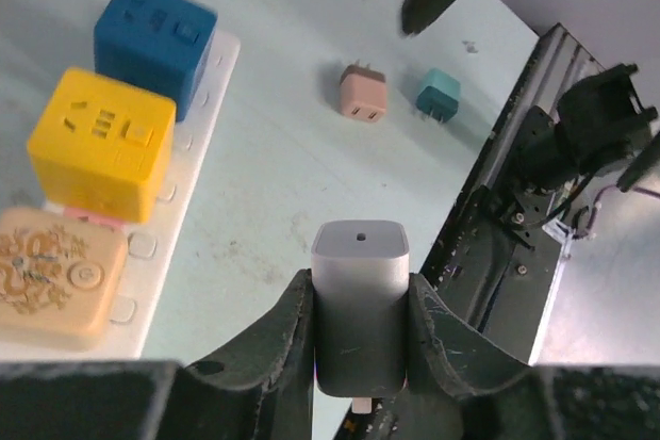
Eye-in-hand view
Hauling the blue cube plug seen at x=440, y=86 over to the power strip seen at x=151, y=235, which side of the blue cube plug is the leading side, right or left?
left
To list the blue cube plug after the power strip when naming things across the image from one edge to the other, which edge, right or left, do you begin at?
left
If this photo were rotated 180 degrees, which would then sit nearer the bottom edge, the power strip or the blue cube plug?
the blue cube plug
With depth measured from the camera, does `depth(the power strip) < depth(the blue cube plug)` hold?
yes
